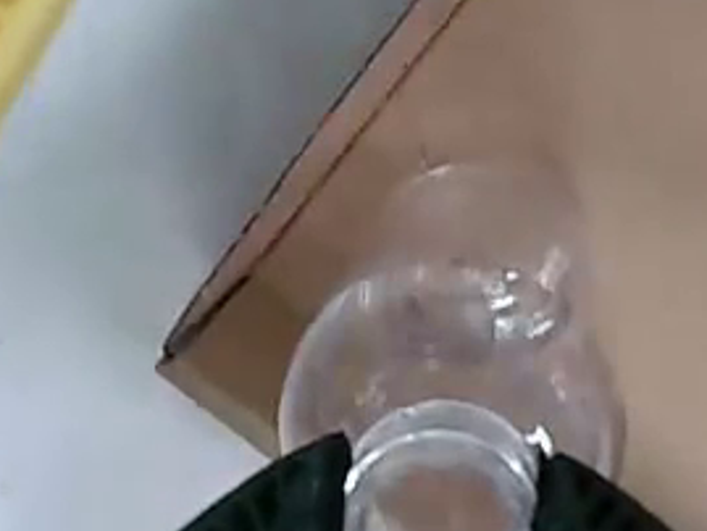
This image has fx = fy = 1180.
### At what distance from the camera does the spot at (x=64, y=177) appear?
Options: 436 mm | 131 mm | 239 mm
239 mm

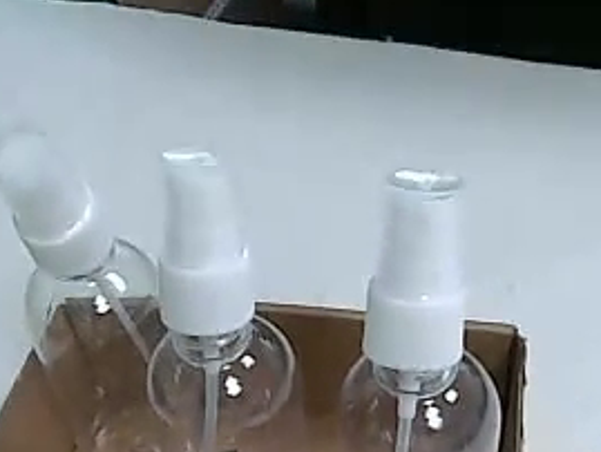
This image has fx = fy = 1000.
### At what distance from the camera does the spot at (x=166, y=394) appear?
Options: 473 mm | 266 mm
266 mm

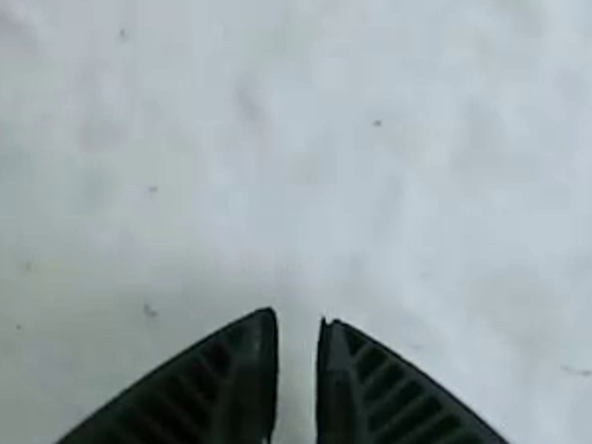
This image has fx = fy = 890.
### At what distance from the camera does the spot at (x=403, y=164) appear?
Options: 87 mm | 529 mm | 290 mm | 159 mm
159 mm

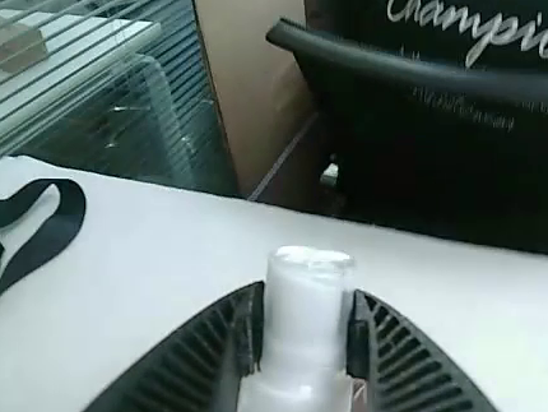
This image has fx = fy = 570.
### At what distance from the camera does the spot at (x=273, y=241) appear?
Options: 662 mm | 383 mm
662 mm

